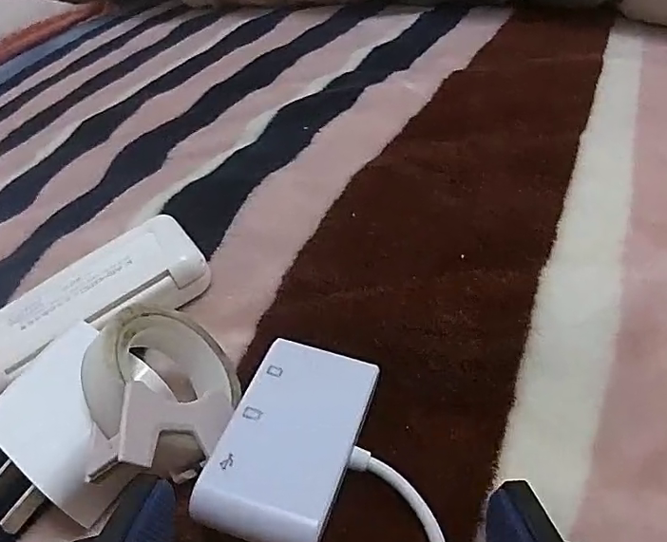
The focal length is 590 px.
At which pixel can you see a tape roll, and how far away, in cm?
[155, 377], 13.9 cm

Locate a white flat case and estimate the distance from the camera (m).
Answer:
(88, 301), 0.170 m

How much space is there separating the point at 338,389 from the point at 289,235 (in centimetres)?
7.7

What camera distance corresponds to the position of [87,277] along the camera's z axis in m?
0.179

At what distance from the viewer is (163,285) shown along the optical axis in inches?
6.87

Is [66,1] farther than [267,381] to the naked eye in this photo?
Yes

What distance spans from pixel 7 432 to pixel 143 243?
0.079 m

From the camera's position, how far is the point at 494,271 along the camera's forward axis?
0.547 feet

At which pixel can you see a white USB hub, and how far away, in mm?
(288, 443), 118 mm

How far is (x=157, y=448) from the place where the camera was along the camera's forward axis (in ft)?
0.409

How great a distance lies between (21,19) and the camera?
1.722 ft

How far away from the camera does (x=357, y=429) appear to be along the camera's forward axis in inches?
4.95

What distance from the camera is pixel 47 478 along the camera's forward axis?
12.1 cm

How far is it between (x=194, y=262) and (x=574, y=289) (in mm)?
114

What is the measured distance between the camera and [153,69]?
0.399 meters

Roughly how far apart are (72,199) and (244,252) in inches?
4.55

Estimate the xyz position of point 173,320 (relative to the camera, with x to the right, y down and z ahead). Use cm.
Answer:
(-4.2, 1.2, 14.8)

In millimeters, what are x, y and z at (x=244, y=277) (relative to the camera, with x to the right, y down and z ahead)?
(-28, 2, 186)

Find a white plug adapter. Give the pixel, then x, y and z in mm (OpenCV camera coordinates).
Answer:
[41, 443], at (-72, 41, 126)

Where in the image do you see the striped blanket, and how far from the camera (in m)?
(658, 282), 0.151 m

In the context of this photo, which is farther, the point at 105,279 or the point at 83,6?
the point at 83,6
